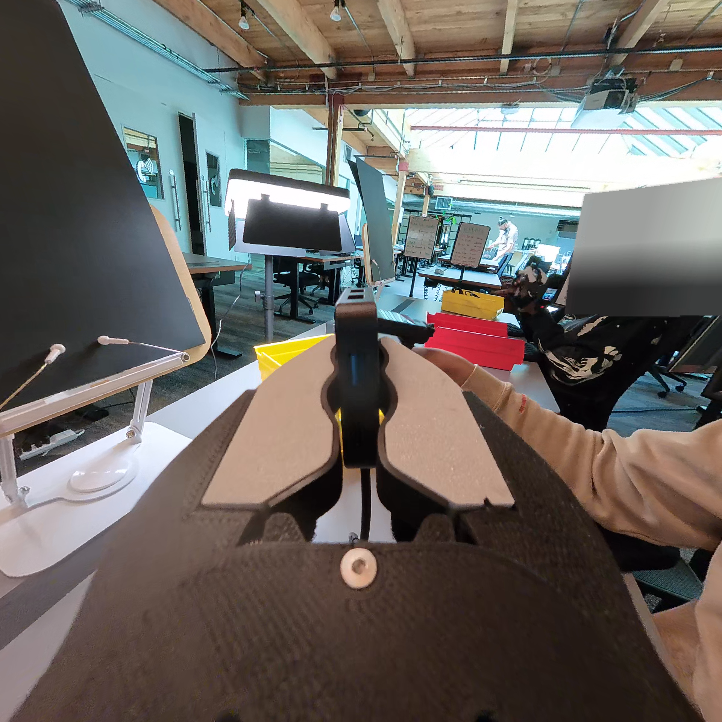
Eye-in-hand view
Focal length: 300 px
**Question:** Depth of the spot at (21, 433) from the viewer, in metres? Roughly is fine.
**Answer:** It's about 1.41 metres away.

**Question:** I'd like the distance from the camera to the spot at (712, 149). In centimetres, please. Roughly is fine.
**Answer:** Around 434 centimetres.

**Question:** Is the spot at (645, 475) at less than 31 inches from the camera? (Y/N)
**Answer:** Y

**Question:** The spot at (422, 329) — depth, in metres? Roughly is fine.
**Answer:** The spot at (422, 329) sits about 0.16 metres away.

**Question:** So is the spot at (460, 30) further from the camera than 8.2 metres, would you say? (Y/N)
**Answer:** N

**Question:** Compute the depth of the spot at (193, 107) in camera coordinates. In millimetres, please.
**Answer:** Around 4596 millimetres.

